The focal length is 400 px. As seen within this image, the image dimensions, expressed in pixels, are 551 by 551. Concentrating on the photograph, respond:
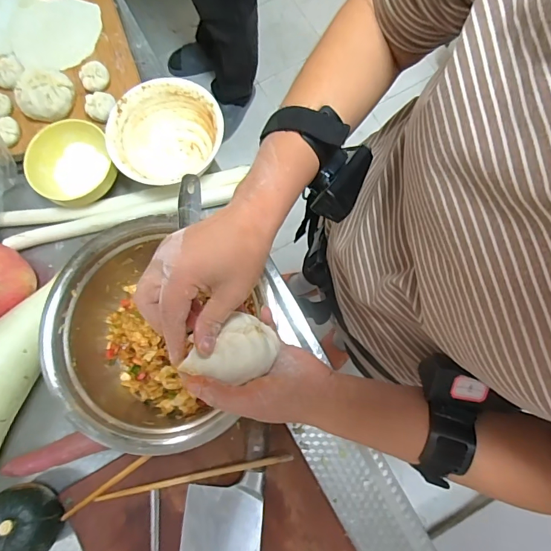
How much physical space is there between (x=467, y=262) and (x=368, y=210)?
119 mm

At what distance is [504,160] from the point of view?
210mm

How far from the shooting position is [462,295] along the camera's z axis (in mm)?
249

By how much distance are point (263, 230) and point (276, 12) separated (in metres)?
1.734

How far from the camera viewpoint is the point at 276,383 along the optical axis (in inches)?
12.20

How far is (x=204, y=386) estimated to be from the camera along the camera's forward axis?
296mm

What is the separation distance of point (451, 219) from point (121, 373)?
1.430 ft

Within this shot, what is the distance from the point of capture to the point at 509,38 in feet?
0.673

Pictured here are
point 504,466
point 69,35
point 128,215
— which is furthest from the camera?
point 69,35

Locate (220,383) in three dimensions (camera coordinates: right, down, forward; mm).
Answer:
(-41, 81, 301)

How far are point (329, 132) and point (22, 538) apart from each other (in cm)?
51.4

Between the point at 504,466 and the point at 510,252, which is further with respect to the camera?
the point at 504,466

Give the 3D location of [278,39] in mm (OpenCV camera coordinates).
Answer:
(13, -946, 1615)

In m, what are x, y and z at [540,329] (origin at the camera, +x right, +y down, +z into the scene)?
(0.142, 0.029, 0.217)

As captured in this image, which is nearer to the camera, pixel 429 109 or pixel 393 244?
pixel 429 109

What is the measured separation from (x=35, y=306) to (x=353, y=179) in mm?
406

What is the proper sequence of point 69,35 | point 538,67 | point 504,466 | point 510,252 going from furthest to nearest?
point 69,35 → point 504,466 → point 510,252 → point 538,67

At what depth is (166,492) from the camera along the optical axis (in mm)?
469

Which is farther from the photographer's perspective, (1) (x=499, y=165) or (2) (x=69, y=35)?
(2) (x=69, y=35)

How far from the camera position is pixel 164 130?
1.894ft

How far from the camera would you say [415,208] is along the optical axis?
277 mm

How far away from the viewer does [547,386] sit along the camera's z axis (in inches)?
8.50

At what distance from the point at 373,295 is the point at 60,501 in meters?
0.442
